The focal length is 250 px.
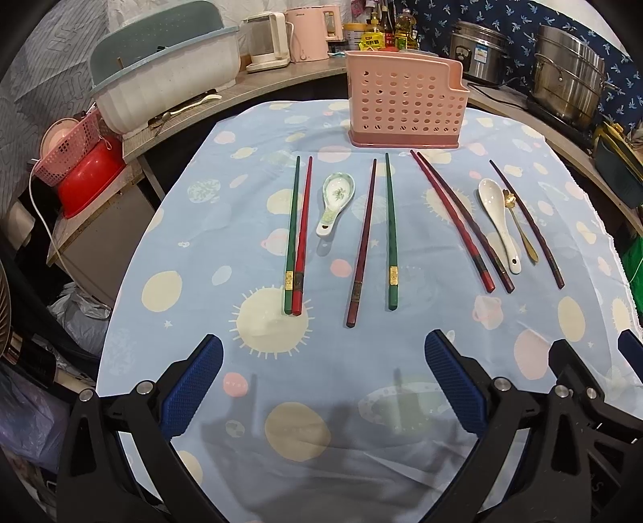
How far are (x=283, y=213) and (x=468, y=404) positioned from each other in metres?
0.256

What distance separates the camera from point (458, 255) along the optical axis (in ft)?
0.734

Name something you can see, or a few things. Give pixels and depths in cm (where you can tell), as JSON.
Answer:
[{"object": "pink perforated utensil holder", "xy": [406, 107], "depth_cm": 28.8}, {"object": "blue tablecloth", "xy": [341, 375], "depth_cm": 17.3}, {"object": "red basin", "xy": [89, 178]}, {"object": "patterned ceramic spoon", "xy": [336, 201], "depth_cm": 28.0}, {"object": "white ceramic spoon", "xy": [500, 221], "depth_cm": 24.2}, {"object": "gold spoon", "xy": [520, 229], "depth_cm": 23.5}]

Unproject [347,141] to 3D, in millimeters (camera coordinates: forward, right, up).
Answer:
(361, 41, 190)

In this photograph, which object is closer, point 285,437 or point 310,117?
point 285,437

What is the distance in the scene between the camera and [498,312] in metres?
0.184

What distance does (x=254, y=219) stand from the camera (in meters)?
0.277

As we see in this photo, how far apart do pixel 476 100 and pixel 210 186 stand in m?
0.694

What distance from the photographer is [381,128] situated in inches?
12.65

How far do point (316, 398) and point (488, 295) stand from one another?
0.584 ft

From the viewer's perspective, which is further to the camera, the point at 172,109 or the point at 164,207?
the point at 172,109

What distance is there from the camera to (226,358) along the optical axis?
184 millimetres

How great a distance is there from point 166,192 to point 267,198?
0.404m

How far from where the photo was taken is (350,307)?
20.3 centimetres

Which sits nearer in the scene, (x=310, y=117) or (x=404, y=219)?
(x=404, y=219)

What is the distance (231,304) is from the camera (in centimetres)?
21.5

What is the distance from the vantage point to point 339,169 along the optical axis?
32.0 cm

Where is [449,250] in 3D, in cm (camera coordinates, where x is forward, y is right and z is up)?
(22.9, 13.0, 1.1)
